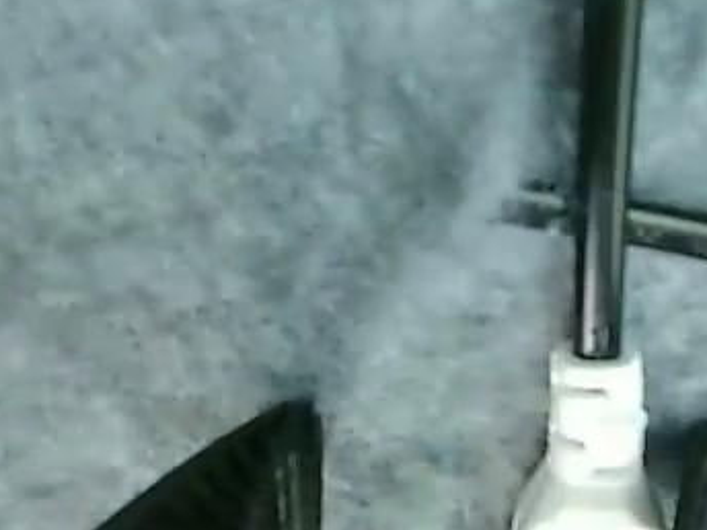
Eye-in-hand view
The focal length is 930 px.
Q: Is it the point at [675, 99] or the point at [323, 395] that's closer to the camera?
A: point at [675, 99]
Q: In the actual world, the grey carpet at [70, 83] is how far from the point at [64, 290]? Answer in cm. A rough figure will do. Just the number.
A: 3
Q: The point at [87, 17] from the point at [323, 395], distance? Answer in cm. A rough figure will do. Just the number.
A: 6
